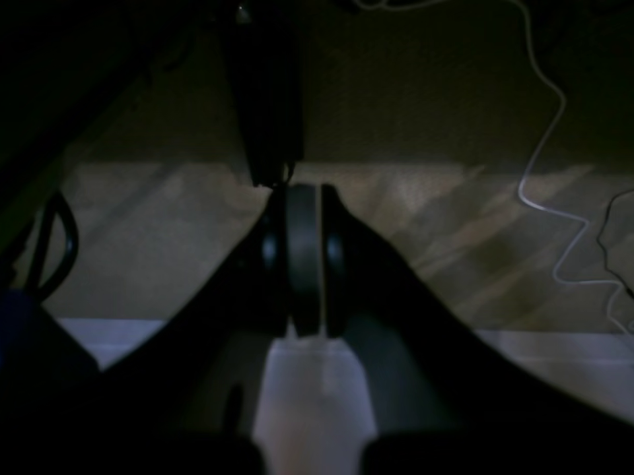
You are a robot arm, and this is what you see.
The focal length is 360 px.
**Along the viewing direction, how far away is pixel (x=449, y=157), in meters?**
0.610 m.

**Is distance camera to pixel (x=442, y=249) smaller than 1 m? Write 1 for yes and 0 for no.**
1

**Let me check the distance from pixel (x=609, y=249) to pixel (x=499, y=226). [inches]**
9.6 in.

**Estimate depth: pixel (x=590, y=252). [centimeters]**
74.1 cm.

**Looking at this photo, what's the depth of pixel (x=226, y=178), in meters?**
0.651 m.

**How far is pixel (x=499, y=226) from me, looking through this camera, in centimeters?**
71.3 cm.

